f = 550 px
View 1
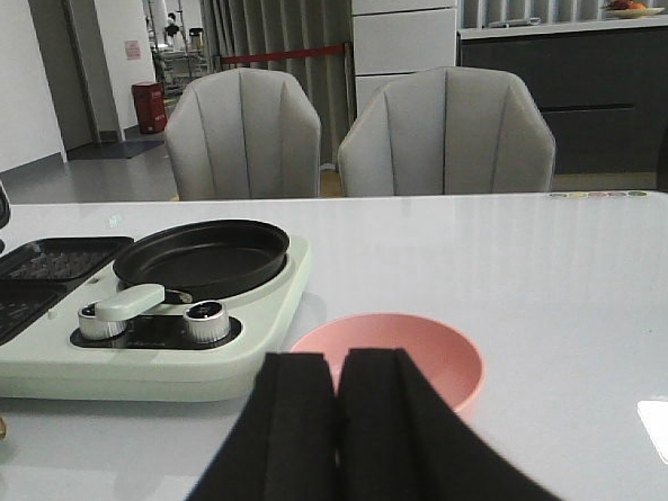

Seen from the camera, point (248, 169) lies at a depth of 185.4 centimeters.
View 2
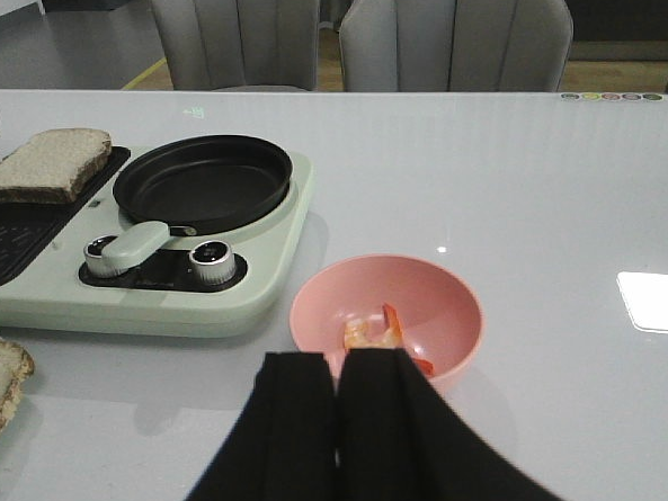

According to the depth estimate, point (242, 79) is 179.6 centimeters from the camera.
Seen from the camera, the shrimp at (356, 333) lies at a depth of 41.9 centimeters.
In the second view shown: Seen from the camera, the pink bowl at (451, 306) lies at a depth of 40.7 centimeters.
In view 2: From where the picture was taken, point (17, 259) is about 44.9 centimeters away.
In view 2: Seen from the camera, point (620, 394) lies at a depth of 38.8 centimeters.
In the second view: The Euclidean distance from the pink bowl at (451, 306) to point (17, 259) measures 34.7 centimeters.
